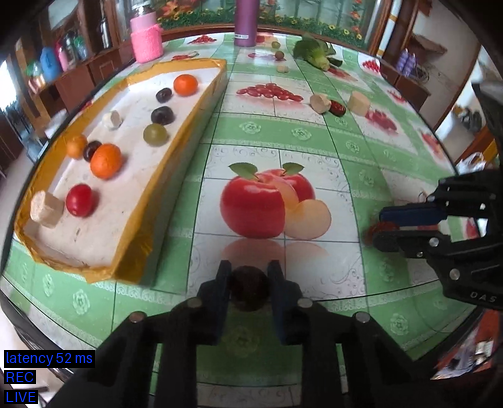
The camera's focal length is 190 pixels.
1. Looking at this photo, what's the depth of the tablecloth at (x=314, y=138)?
Around 19.7 cm.
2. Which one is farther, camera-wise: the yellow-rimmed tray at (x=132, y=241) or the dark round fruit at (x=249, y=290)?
The more distant is the dark round fruit.
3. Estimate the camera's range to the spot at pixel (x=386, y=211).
12.4 cm or so.
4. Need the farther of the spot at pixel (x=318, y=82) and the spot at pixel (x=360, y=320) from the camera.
The spot at pixel (x=318, y=82), I'd say.
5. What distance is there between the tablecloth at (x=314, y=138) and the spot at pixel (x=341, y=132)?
About 5.1 cm apart.
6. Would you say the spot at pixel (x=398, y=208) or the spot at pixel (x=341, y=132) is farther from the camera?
The spot at pixel (x=341, y=132), it's more distant.
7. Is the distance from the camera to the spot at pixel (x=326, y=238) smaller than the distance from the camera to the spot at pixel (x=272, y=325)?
nope
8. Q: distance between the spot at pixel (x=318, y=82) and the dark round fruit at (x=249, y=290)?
I'd say 36.0 cm.
